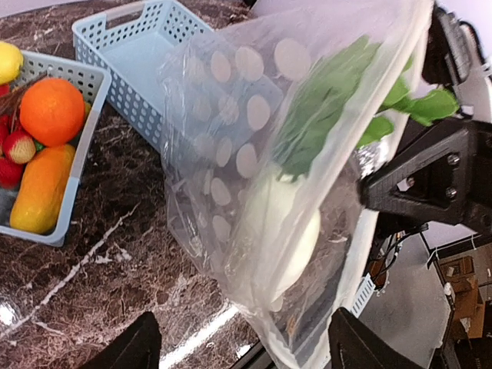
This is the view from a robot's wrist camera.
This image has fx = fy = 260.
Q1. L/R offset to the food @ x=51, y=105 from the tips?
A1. left: 18.2 centimetres

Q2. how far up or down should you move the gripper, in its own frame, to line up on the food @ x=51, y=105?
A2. up: 7.6 centimetres

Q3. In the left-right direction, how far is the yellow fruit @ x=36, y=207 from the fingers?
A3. left: 20.2 centimetres

